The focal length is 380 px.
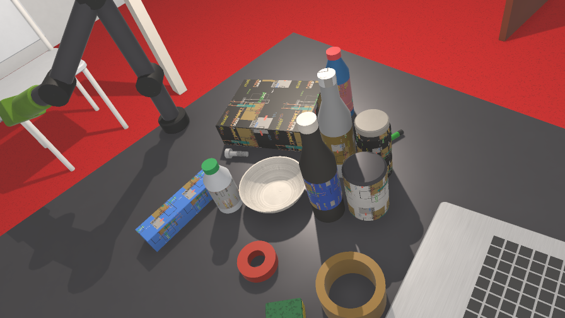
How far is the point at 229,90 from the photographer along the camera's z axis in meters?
1.06

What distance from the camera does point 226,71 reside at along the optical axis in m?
2.48

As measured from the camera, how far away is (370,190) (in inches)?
24.13

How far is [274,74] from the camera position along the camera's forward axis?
1.06 m

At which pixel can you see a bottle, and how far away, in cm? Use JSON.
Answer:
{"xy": [335, 119], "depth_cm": 65.5}

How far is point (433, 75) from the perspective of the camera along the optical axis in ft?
6.51

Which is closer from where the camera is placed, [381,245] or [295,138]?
[381,245]

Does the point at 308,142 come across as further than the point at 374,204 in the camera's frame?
No

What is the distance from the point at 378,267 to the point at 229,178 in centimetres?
31.2

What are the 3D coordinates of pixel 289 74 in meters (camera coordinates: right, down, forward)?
(0.020, -0.232, 1.043)

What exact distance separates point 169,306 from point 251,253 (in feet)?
0.55

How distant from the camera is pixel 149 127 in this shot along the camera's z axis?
225.9 centimetres

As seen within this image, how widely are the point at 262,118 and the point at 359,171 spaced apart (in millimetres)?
302

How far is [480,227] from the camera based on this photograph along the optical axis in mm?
614

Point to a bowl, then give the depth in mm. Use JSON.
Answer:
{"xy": [272, 185], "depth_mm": 786}

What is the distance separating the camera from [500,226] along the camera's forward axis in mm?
607

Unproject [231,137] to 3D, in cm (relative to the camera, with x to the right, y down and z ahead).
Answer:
(-11.9, -4.9, 88.3)

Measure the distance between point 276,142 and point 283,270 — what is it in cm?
29.3

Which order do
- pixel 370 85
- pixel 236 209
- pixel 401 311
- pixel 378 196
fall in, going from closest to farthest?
pixel 401 311, pixel 378 196, pixel 236 209, pixel 370 85
